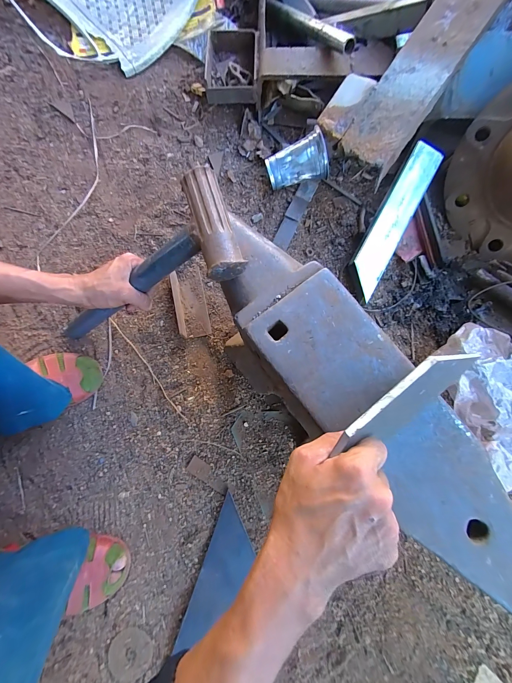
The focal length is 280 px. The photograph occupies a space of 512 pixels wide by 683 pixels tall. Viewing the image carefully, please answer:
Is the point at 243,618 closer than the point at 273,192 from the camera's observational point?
Yes

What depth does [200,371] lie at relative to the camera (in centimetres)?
51.1

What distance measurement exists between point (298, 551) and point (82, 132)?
0.860 metres

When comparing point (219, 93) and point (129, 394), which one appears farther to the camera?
point (219, 93)

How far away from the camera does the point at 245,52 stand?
0.597 meters

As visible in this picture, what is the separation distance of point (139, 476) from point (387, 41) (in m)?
0.961

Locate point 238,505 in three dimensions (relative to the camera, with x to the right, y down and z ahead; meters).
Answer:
(-0.029, 0.269, 0.456)

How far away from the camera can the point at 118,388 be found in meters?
0.499

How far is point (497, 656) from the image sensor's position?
16.42 inches

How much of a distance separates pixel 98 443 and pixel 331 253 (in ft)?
1.835

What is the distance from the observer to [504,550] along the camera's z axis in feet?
0.933

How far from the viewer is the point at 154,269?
0.382 m

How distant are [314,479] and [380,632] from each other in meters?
0.422

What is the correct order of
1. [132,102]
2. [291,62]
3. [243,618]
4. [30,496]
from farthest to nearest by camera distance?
[132,102], [291,62], [30,496], [243,618]

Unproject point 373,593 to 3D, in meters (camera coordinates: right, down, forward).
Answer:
(0.184, 0.396, 0.436)

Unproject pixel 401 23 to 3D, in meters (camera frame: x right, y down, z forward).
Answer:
(0.283, -0.616, 0.537)

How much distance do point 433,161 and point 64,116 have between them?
80.6cm

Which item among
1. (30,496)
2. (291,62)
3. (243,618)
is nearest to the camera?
(243,618)

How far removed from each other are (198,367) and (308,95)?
2.079ft

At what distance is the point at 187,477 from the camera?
1.523ft

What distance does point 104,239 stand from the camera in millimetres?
559

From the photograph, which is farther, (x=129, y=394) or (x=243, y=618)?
(x=129, y=394)

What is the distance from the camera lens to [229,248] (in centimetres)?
31.7
